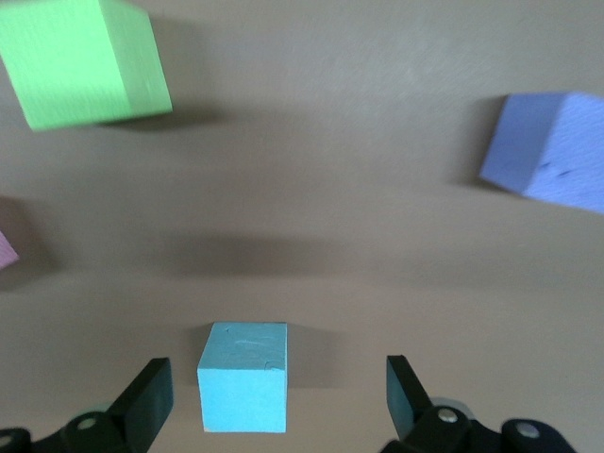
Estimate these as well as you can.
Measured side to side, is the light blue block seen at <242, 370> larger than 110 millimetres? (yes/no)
No
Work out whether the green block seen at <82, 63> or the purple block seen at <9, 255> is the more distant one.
The purple block
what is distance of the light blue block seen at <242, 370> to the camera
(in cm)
~25.2 centimetres
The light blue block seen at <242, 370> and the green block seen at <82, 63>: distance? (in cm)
~20.7 centimetres
